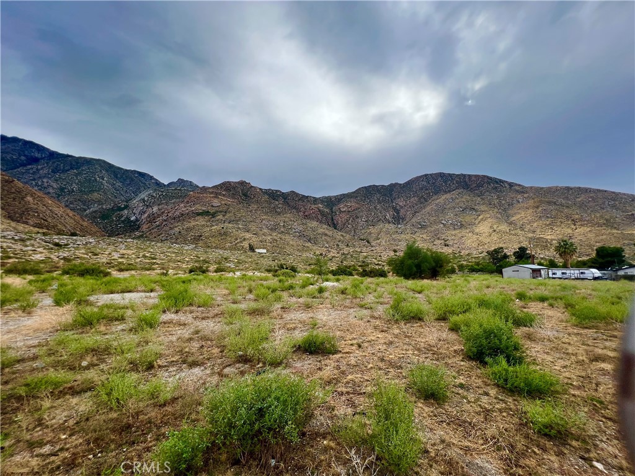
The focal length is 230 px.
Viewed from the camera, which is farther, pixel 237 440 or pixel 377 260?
pixel 377 260

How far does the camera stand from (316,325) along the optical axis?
6.88 metres

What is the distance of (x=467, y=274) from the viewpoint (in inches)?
1523

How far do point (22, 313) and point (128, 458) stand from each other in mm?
9903

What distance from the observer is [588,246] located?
2469 inches

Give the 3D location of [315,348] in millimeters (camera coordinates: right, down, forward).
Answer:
(-48, 2421, 5117)

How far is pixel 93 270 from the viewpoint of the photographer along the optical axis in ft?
59.8

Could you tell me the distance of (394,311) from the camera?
26.6 ft

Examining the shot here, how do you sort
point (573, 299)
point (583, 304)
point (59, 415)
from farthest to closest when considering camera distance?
point (573, 299), point (583, 304), point (59, 415)

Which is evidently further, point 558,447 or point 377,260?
point 377,260

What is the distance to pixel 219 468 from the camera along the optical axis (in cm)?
229

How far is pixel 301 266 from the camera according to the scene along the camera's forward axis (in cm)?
4188

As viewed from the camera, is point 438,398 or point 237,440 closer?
point 237,440

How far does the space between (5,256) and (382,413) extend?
118ft

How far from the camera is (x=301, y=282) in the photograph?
16016mm

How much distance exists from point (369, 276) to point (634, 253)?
239 feet

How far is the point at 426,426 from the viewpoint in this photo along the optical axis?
9.48ft

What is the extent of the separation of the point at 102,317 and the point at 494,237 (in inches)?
3779

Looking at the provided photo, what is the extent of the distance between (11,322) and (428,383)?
1154cm

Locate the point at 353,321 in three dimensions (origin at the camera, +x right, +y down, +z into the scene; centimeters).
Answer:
(116, 271, 755)

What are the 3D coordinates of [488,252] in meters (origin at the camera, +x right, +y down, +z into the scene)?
(47.67, 4.05, 64.69)

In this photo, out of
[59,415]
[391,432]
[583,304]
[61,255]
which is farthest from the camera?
[61,255]

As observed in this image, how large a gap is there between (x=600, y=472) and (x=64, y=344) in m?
8.85
